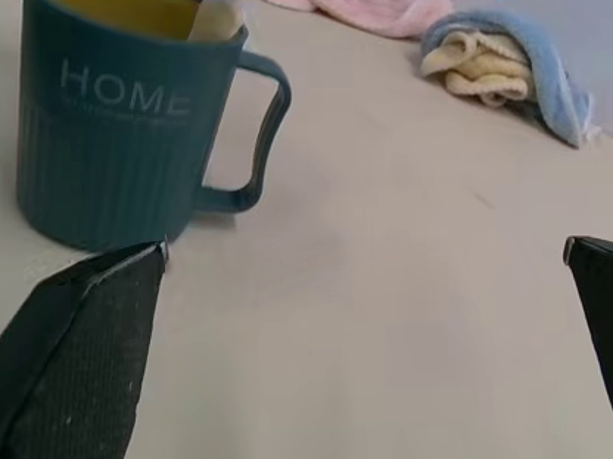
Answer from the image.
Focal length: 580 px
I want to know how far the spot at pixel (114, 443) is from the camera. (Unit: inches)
It's about 3.2 inches away.
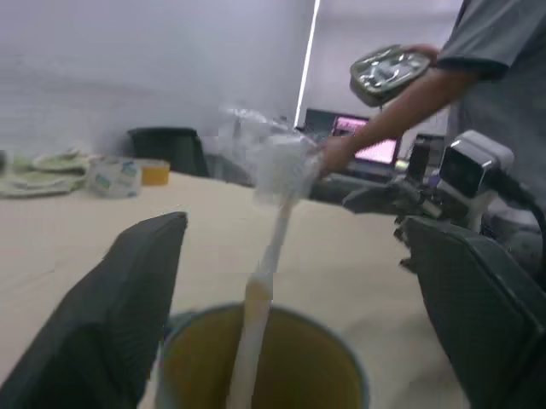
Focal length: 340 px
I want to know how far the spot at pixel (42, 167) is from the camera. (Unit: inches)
It's about 23.9 inches away.
